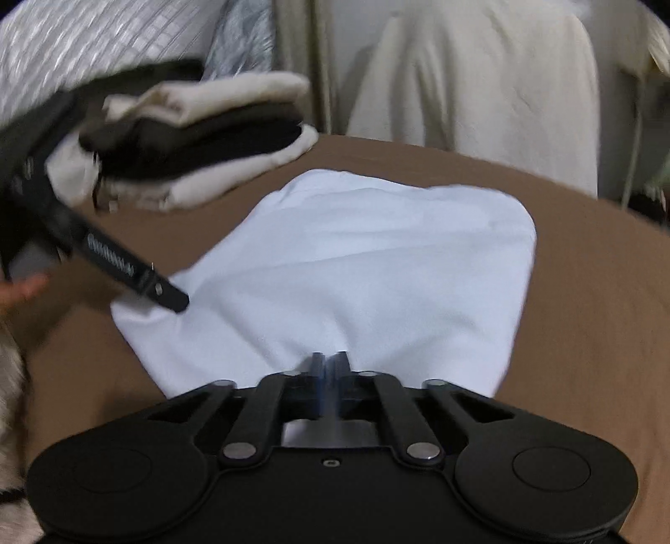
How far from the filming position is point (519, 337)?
19.3 centimetres

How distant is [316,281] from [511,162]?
0.768 meters

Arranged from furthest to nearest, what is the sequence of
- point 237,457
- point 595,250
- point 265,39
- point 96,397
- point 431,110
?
1. point 265,39
2. point 431,110
3. point 595,250
4. point 96,397
5. point 237,457

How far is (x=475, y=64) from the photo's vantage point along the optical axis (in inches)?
23.82

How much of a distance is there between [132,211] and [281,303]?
0.417 m

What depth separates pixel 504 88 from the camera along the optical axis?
606 mm

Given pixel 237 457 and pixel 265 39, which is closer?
pixel 237 457

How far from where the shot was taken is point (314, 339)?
154mm

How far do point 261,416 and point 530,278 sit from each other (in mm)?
272

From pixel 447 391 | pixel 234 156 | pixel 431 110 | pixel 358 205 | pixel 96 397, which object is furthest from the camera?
pixel 431 110

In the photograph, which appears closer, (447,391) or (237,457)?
(237,457)

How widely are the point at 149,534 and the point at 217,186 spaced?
0.457 meters

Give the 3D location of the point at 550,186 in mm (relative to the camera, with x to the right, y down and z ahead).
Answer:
(440, -213, 491)

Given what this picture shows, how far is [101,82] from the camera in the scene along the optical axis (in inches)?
21.85

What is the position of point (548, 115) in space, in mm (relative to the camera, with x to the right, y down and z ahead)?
(568, -462, 575)

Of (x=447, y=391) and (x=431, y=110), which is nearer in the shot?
(x=447, y=391)

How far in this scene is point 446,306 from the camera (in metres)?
0.157

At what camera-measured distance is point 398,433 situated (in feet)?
0.211

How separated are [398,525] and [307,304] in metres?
0.138

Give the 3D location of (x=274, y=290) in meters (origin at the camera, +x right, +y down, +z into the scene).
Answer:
(-0.033, -0.001, 0.188)

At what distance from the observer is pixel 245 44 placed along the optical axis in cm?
90.1

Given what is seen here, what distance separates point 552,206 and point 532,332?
1.109 ft

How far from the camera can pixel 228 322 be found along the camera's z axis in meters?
0.170
